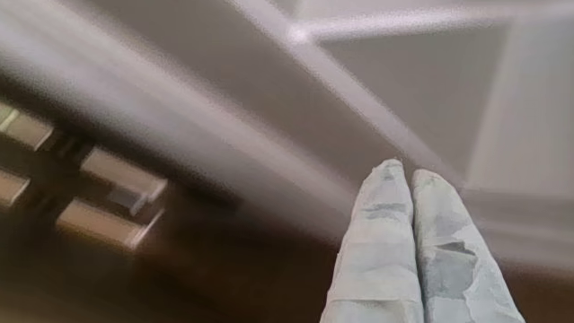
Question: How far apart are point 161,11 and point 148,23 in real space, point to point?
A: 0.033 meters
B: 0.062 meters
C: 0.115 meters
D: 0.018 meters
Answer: D

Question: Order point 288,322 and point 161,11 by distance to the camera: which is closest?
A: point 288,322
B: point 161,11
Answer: B

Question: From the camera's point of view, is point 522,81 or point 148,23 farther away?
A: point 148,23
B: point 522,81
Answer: B

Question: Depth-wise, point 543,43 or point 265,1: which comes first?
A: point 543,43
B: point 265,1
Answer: B

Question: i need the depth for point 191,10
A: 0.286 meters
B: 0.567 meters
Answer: B

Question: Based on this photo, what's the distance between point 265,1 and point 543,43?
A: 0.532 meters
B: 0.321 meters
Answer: A

